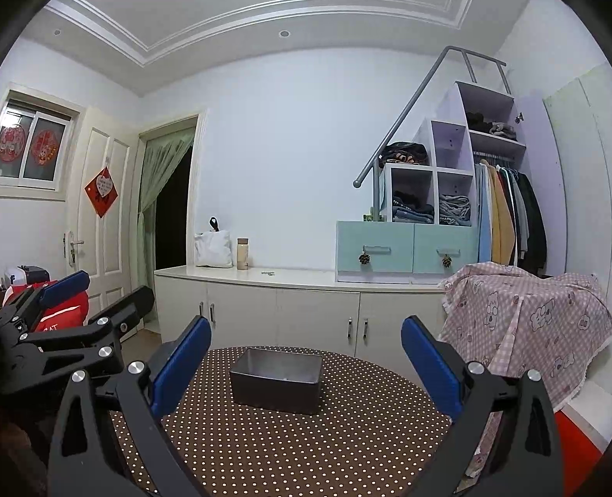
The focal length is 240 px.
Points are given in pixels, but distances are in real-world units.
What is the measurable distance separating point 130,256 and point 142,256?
0.466ft

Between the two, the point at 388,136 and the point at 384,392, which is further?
the point at 388,136

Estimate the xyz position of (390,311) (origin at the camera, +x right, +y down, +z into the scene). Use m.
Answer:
(0.371, 0.273, 0.982)

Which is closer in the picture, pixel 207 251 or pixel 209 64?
pixel 207 251

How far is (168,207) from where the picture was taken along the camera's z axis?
6.947 ft

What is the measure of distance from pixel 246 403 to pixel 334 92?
70.08 inches

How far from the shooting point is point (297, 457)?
220 millimetres

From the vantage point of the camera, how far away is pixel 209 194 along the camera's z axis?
1.614 m

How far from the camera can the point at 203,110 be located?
1632 mm

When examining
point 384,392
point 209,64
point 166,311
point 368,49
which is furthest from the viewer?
point 209,64

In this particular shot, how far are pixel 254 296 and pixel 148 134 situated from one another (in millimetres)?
2000

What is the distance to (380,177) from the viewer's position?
1141mm

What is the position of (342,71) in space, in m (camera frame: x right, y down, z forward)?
(0.268, -1.308, 1.422)

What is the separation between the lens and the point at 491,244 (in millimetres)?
893

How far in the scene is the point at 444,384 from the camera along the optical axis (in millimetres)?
69

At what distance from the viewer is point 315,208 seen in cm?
147.5

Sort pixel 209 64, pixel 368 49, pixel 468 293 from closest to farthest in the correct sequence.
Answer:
1. pixel 468 293
2. pixel 368 49
3. pixel 209 64

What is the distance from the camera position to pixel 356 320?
1.009m

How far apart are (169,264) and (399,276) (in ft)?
7.061

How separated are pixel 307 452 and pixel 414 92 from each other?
1932 mm

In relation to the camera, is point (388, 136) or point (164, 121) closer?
point (388, 136)

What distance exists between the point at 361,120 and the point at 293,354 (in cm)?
150.1

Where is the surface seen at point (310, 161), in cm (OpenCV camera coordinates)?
(2.8, -55.8, 147.5)
